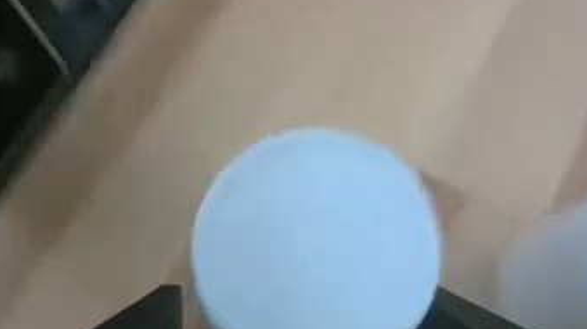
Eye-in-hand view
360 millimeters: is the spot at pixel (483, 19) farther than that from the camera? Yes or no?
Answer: no
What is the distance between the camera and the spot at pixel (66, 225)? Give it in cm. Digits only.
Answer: 14.9
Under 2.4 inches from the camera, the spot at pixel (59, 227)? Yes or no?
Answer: no
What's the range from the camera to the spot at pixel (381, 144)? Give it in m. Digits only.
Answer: 0.160
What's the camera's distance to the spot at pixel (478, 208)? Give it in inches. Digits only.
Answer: 6.1
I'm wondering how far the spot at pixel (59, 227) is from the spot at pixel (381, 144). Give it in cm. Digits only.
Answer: 9.2
